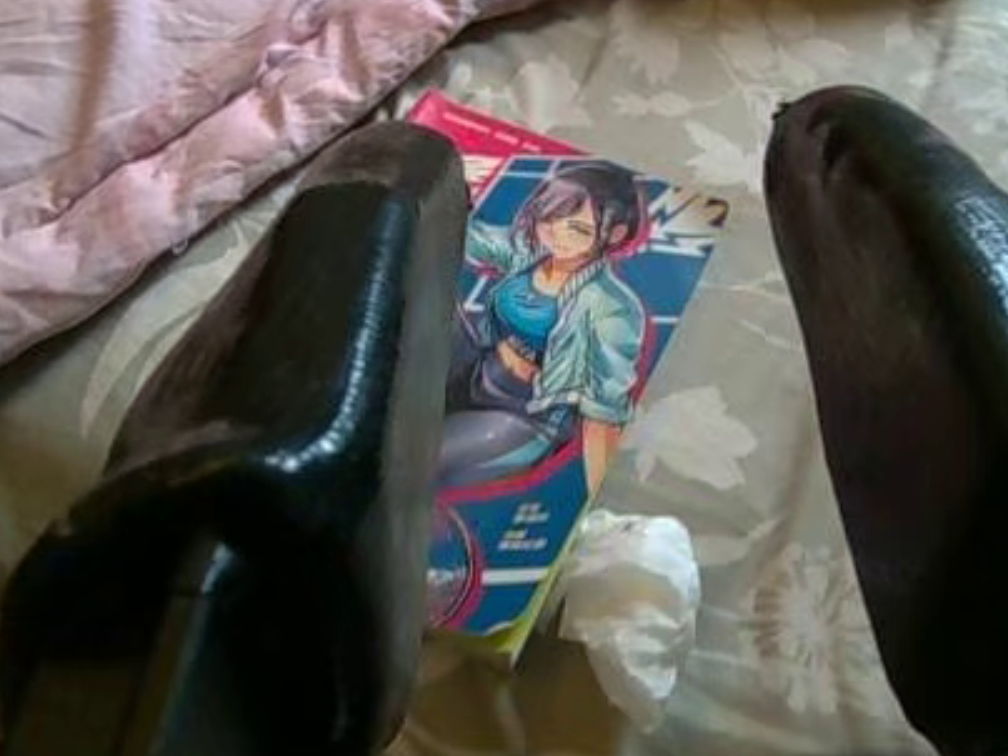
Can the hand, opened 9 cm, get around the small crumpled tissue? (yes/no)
yes

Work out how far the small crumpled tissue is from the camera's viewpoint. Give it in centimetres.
32.6

